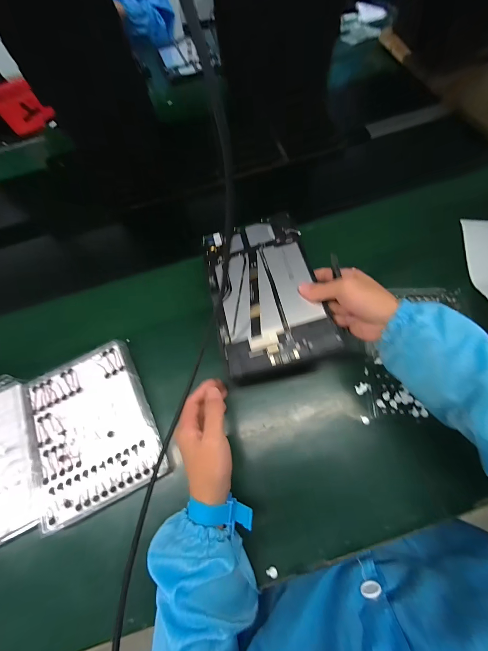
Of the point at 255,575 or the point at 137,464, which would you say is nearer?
the point at 255,575

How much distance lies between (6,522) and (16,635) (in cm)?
12.1

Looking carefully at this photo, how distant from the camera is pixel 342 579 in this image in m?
0.299

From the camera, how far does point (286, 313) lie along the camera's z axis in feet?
1.194

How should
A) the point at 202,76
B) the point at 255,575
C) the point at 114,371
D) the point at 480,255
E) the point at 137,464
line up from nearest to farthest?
the point at 255,575
the point at 137,464
the point at 114,371
the point at 480,255
the point at 202,76

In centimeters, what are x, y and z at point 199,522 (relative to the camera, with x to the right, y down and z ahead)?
(-4.7, 20.8, 28.4)

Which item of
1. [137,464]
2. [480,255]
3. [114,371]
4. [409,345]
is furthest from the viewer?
[480,255]

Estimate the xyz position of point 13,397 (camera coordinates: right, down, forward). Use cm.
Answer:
(-36.0, 11.2, 41.9)

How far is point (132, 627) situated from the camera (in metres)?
0.318

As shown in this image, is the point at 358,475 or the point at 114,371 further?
the point at 114,371

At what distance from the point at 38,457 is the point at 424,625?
469mm

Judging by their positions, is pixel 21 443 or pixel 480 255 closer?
pixel 21 443

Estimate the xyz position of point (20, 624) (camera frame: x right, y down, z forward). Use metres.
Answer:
(-0.269, 0.361, 0.325)

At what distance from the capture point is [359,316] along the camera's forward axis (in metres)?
0.326

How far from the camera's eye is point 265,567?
33.0 cm

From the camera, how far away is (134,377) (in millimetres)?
422

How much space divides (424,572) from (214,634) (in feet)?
0.722

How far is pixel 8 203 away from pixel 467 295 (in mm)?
1490

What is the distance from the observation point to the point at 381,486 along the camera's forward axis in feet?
1.149

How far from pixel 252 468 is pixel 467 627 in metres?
0.235

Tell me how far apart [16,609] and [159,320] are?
1.342 feet

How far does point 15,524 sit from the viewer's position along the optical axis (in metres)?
0.356

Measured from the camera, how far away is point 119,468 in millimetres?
371
